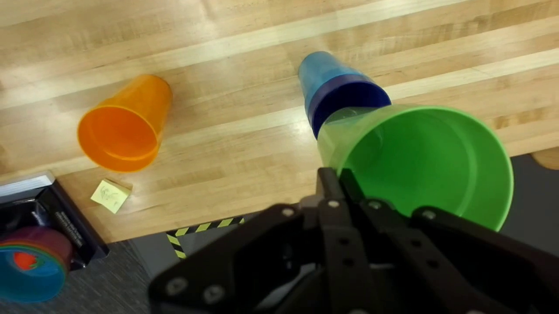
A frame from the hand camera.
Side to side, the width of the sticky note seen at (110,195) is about 5.1 cm.
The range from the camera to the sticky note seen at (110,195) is 56.6 cm.
